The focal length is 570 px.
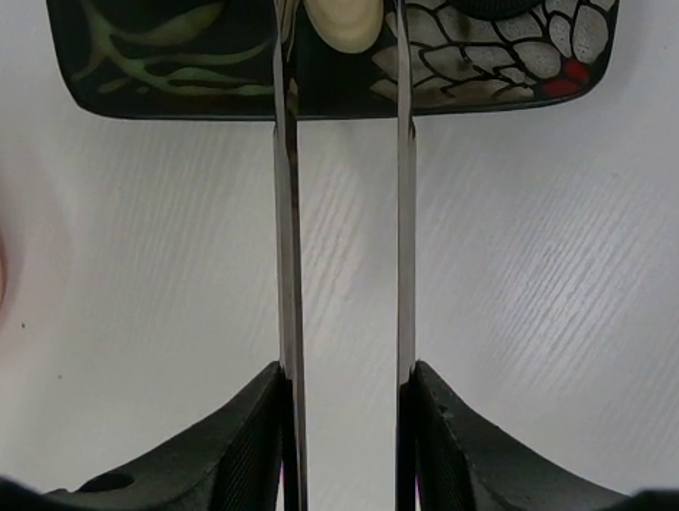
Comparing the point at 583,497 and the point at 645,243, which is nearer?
the point at 583,497

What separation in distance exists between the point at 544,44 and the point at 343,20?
0.068 meters

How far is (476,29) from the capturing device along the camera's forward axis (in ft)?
0.647

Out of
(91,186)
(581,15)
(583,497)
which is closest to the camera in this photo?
(583,497)

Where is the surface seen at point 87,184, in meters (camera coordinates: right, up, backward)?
(-0.107, 0.030, -0.246)

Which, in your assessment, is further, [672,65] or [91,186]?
[91,186]

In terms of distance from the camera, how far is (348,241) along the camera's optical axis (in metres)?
0.235

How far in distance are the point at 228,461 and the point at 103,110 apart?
0.162 m

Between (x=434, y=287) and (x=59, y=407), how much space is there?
7.53 inches

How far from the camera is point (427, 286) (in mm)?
234

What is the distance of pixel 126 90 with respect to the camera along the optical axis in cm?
20.8

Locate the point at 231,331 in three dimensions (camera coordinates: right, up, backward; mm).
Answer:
(-48, -34, -252)

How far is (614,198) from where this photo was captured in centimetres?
21.6

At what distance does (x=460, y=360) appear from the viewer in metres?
0.240

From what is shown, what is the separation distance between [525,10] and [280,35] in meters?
0.085

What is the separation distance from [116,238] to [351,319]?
4.26 inches

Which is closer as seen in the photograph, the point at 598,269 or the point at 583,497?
the point at 583,497

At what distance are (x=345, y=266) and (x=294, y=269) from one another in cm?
2.2

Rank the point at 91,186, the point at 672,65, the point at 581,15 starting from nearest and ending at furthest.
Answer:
1. the point at 581,15
2. the point at 672,65
3. the point at 91,186

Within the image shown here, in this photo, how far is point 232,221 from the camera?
24.0 centimetres

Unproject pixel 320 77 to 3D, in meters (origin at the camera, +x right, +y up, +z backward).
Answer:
(-0.006, 0.063, -0.204)

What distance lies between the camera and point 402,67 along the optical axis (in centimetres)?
20.1

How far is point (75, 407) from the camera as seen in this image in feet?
0.900
